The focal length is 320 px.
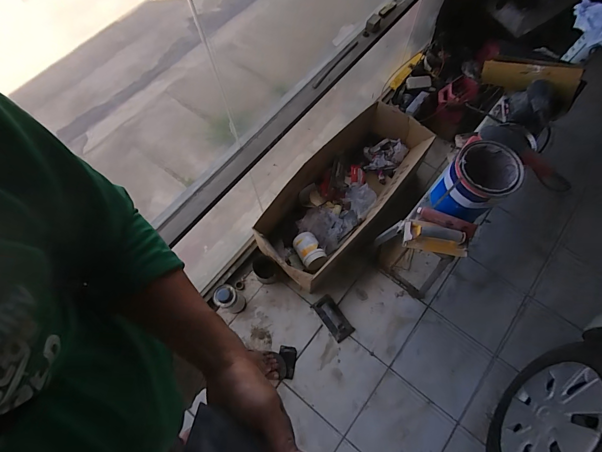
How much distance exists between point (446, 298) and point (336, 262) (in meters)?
0.495

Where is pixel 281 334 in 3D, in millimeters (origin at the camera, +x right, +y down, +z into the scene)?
(-79, 444, 1303)

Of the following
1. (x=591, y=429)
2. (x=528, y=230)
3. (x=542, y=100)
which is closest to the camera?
(x=591, y=429)

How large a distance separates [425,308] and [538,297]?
487 millimetres

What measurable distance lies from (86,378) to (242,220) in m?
1.158

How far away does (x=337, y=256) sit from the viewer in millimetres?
1347

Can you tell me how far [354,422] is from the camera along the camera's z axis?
1197 mm

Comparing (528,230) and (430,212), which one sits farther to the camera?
(528,230)

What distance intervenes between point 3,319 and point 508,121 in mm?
1353

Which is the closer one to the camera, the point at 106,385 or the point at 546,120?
the point at 106,385

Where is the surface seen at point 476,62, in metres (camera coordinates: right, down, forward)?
(0.869, -0.809, 1.581)

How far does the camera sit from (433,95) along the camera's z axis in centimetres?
155.8

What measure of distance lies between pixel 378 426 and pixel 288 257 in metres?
0.724

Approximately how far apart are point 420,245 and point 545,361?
69.8cm

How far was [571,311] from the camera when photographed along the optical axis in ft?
4.302

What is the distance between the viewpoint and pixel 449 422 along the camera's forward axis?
1198mm

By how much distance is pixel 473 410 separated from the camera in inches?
47.49

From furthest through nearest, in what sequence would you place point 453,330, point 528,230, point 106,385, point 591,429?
point 528,230, point 453,330, point 591,429, point 106,385

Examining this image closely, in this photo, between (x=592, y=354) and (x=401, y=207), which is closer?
(x=592, y=354)

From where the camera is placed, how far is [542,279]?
1.422 m

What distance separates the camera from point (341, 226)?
135.3cm

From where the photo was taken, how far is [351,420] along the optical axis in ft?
3.933

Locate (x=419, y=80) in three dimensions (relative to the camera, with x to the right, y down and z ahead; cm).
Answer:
(59.8, -73.5, 161.5)
